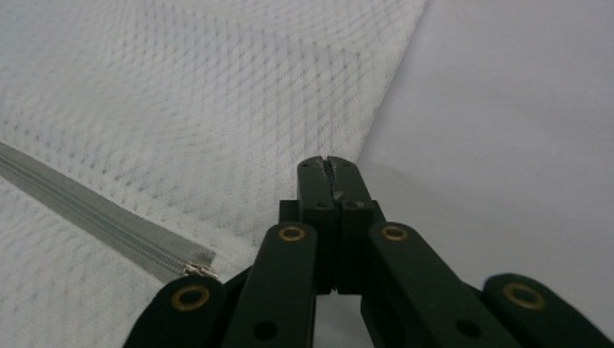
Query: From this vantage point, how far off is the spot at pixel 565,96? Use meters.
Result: 0.120
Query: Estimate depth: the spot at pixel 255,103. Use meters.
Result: 0.132
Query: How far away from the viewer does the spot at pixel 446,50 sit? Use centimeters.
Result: 13.8
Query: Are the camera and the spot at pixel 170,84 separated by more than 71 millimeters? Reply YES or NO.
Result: YES
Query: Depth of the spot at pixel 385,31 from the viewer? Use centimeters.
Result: 14.4
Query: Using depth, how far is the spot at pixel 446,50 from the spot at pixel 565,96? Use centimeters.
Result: 4.9
